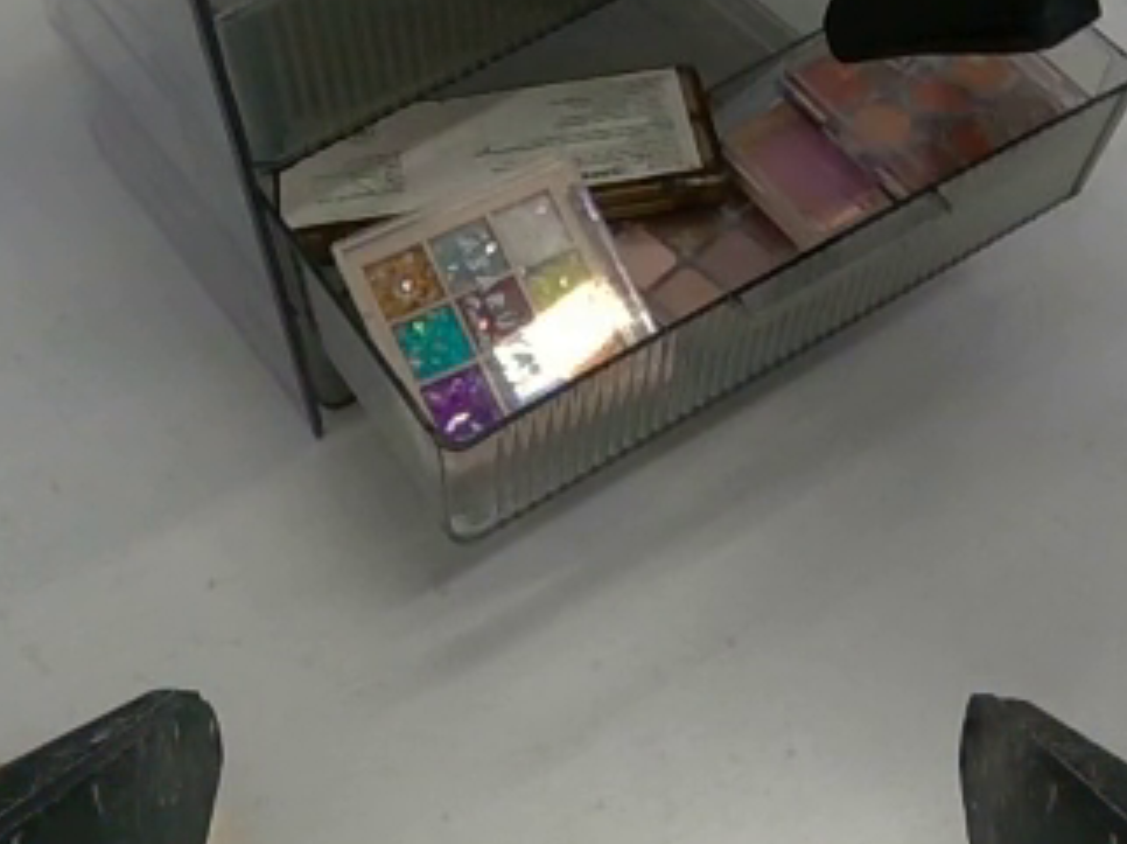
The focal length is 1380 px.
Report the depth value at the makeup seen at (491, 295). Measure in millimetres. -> 374 mm
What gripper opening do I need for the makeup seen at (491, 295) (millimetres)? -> 69 mm
